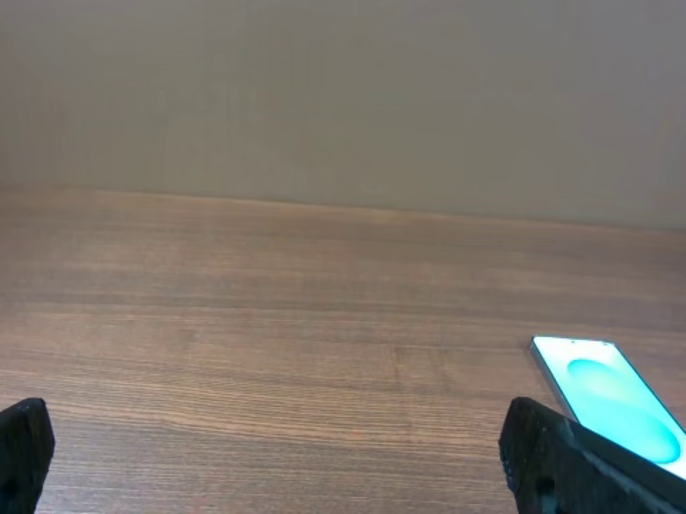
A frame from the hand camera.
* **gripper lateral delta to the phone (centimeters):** right by 23.8
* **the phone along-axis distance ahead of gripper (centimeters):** 18.0
